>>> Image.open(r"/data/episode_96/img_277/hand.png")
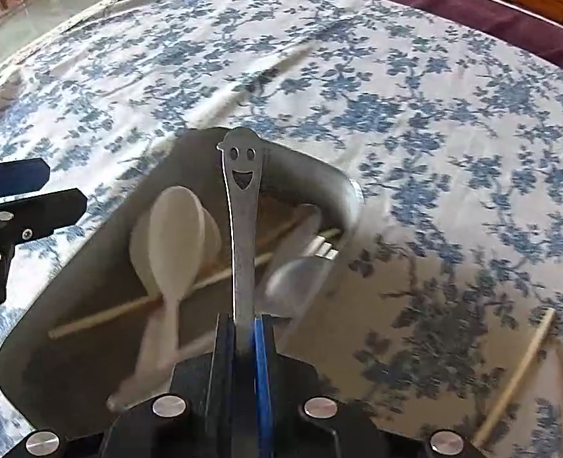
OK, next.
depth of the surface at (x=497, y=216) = 28.4 cm
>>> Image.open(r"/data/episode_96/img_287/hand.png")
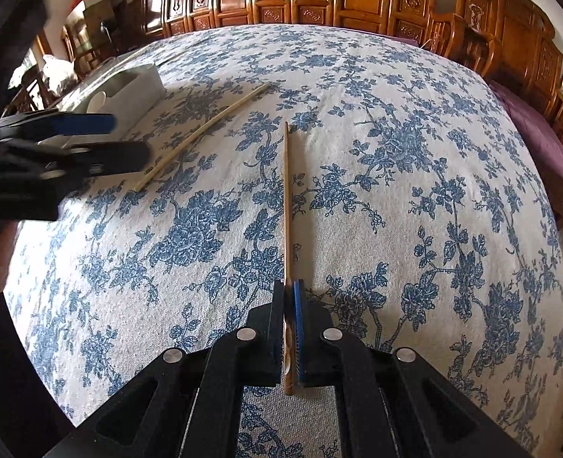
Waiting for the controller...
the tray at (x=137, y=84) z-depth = 21.2 cm
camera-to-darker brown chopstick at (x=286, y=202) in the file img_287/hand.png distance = 15.6 cm
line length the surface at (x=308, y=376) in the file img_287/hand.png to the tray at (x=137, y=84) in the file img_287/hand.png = 33.1 cm
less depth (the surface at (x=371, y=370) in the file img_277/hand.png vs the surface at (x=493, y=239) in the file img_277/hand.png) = the surface at (x=371, y=370) in the file img_277/hand.png
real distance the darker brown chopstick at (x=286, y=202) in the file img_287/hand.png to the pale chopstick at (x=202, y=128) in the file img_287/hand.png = 12.3 cm
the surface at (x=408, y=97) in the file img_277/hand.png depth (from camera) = 36.9 cm
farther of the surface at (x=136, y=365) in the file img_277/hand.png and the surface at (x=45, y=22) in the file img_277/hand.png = the surface at (x=45, y=22) in the file img_277/hand.png
